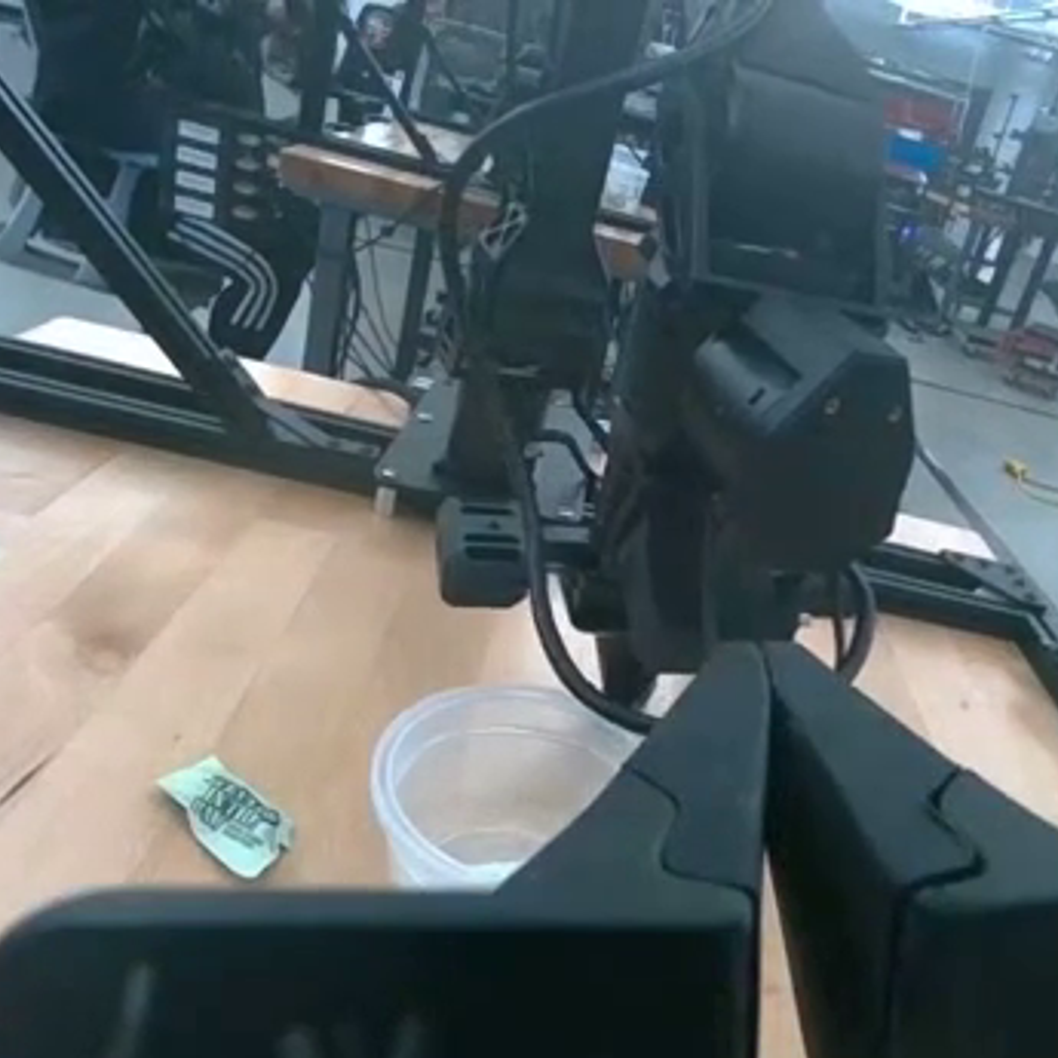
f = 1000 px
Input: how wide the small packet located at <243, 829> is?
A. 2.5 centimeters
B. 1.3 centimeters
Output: A
